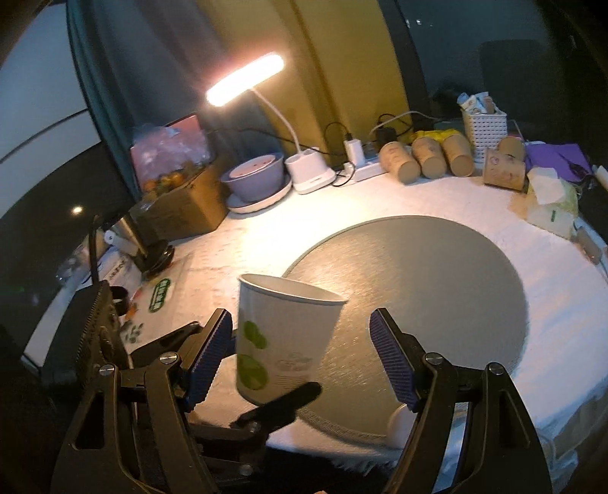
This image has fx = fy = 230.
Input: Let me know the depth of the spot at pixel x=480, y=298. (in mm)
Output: 191 mm.
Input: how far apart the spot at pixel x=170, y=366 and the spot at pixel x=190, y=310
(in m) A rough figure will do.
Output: 0.31 m.
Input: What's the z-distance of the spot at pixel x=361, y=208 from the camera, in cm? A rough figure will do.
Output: 41 cm.
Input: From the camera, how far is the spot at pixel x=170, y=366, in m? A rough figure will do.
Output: 0.07 m.
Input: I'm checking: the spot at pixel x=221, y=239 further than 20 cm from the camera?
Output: Yes.
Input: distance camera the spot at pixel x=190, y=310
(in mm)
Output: 338 mm.
